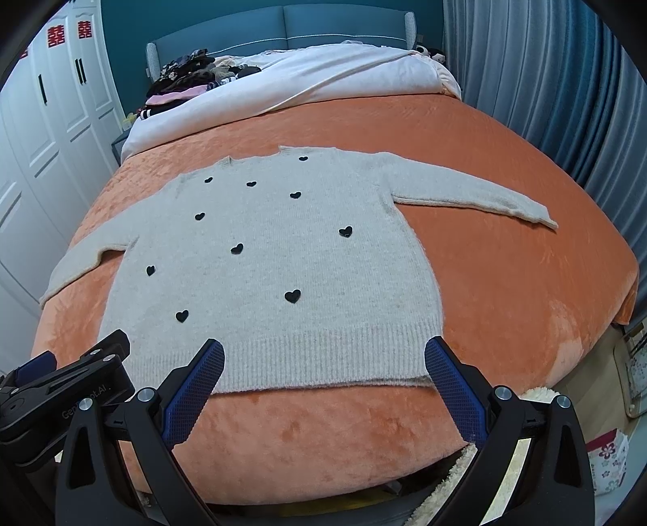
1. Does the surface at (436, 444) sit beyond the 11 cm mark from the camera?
yes
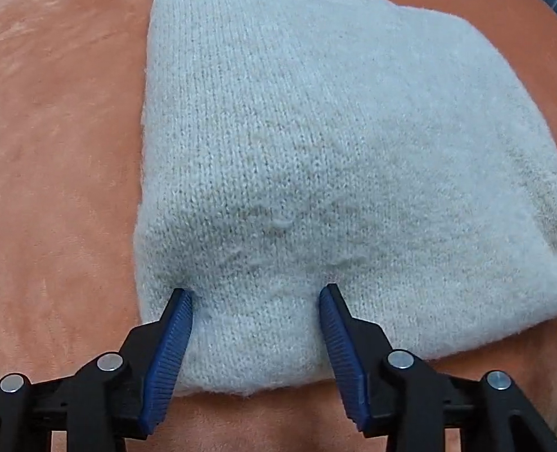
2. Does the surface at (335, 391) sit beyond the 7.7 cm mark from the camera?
yes
